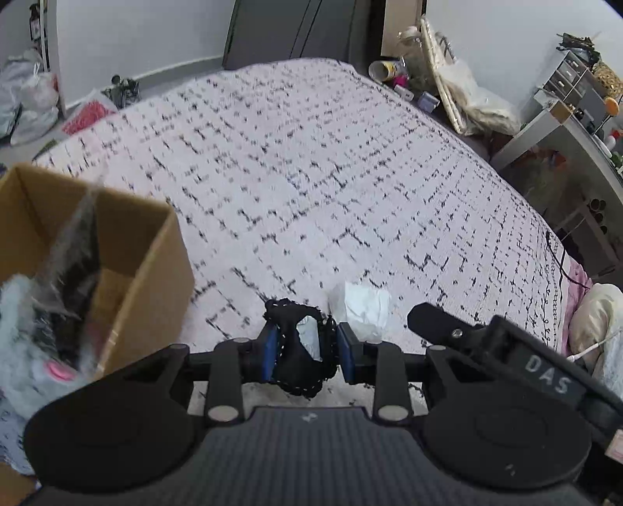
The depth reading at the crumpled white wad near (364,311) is 19.8 cm.
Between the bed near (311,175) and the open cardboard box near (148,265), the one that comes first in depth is the open cardboard box.
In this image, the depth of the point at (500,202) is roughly 40.4 cm.
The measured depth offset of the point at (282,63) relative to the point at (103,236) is 30.0 cm.
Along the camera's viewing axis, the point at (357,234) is 27.3 cm out.
